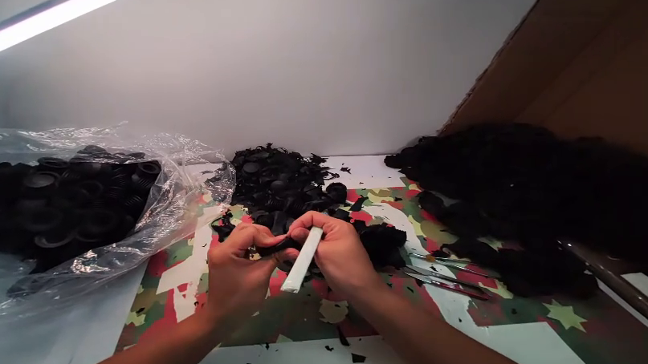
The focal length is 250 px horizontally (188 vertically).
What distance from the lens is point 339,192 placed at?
0.48 metres

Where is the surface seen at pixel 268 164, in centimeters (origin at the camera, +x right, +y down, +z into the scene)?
(-11.2, -4.7, 49.0)

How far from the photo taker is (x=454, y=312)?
1.230 feet

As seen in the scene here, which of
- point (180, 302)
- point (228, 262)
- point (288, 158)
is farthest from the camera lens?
point (288, 158)

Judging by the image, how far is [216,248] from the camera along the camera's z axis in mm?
252

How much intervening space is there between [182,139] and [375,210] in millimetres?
384

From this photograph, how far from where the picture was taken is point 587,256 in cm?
46.7

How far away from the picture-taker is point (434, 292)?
39.0 cm

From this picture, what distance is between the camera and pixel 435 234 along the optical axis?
1.522 ft

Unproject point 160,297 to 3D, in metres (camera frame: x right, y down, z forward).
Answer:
(-0.216, 0.202, 0.321)

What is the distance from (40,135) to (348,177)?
528 mm

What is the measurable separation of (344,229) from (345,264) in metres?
0.04

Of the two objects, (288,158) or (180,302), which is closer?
(180,302)

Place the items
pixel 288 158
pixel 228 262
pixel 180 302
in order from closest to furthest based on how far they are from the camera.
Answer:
1. pixel 228 262
2. pixel 180 302
3. pixel 288 158

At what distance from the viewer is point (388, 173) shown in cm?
58.0

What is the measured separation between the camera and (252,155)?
1.644 ft

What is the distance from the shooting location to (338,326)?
33.5cm

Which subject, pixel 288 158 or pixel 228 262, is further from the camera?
pixel 288 158

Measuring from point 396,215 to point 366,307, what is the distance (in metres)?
0.25

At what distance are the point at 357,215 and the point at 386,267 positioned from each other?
0.392 ft

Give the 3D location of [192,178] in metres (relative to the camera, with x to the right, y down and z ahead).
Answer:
(-0.234, -0.008, 0.413)

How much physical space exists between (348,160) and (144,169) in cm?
42.3
